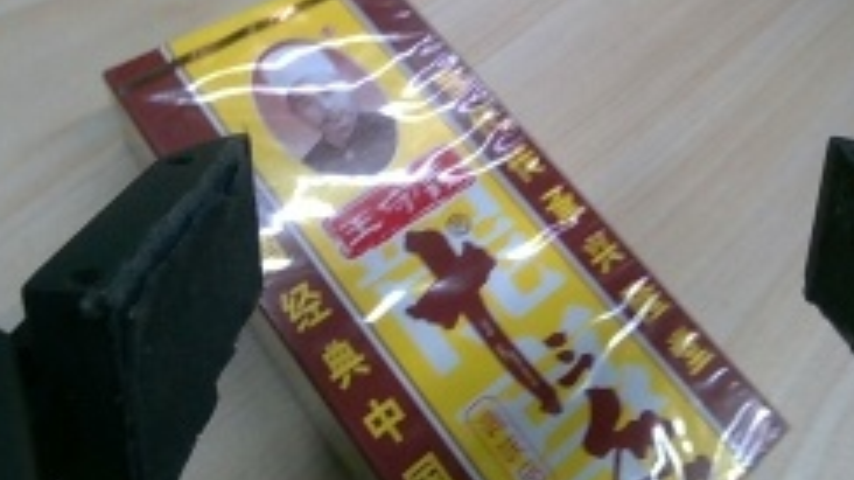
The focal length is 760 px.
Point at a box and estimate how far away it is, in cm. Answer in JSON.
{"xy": [554, 422], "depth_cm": 11.7}
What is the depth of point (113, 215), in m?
0.072
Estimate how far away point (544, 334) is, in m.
0.124
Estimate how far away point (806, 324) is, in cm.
16.2
